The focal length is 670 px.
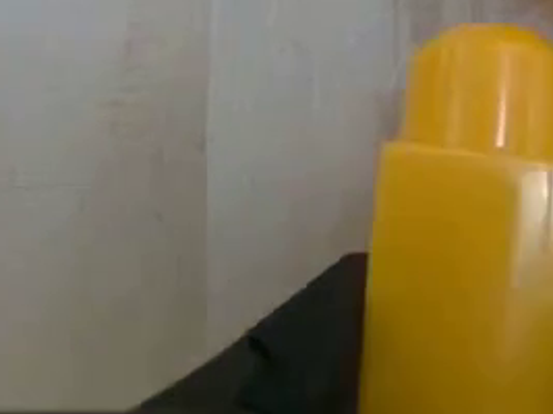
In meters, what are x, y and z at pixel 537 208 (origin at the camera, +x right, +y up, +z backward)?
(0.034, 0.000, -0.085)

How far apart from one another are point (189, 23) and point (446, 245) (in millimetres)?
67

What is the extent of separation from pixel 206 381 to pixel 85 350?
0.212ft

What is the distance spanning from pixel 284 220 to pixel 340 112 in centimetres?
2.2

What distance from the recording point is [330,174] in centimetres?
12.1

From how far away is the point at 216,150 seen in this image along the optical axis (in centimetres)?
12.5

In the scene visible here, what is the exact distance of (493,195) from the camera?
0.283 feet

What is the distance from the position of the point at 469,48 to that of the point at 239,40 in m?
0.047

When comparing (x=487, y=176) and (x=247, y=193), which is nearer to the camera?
(x=487, y=176)

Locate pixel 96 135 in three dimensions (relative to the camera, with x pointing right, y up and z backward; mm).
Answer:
(-31, 13, -129)

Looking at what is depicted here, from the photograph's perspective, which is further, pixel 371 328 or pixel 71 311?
pixel 71 311

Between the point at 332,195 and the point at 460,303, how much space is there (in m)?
0.040

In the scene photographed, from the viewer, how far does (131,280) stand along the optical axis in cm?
12.7

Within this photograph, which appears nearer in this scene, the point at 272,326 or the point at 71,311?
the point at 272,326

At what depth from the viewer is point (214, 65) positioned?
0.126m

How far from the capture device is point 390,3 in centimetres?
12.1

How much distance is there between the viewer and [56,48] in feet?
0.430

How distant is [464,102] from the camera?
0.092 metres

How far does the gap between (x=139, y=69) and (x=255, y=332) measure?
2.62 inches

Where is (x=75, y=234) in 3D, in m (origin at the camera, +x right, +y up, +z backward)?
(-0.035, -0.005, -0.129)

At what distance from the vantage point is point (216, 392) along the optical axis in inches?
2.61
